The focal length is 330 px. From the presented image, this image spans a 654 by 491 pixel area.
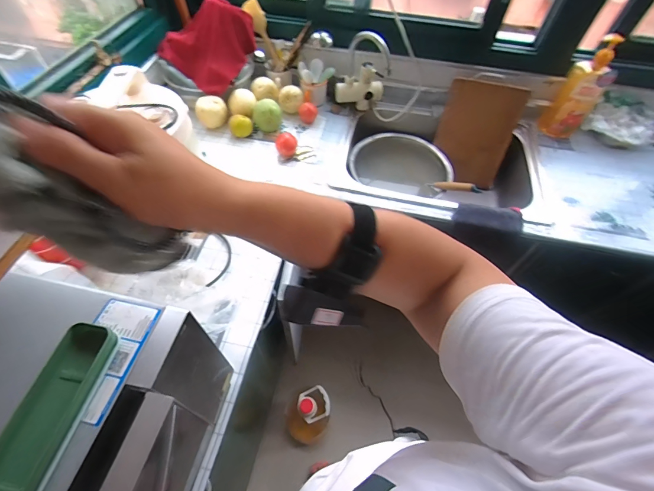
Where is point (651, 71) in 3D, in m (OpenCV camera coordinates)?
(1.054, -0.565, 1.066)

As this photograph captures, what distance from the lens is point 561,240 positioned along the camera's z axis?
2.782ft

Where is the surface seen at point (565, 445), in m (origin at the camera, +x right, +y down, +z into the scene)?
(0.124, 0.105, 0.172)

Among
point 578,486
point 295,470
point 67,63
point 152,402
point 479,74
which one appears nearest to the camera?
point 578,486

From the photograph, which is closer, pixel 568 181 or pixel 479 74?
pixel 568 181

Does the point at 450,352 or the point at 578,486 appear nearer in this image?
the point at 578,486

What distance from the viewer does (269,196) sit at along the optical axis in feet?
0.740

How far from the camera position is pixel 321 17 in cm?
106.2

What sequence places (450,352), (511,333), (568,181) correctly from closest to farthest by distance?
(511,333)
(450,352)
(568,181)

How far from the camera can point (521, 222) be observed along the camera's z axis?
0.854 metres

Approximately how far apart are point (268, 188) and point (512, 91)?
107.9 centimetres

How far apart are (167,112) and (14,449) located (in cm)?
59.4

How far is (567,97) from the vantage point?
3.224 ft

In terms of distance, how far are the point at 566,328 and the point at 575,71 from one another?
1056 mm

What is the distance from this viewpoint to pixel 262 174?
36.79 inches

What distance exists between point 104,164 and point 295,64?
3.429 ft

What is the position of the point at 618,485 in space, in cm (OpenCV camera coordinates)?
(12.9, 10.6, 14.5)

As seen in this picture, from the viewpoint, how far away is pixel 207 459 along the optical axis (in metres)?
0.556

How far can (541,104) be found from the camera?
1087mm

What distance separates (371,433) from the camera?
47.63 inches

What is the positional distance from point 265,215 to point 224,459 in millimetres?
1158

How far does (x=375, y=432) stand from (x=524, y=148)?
1.105 metres
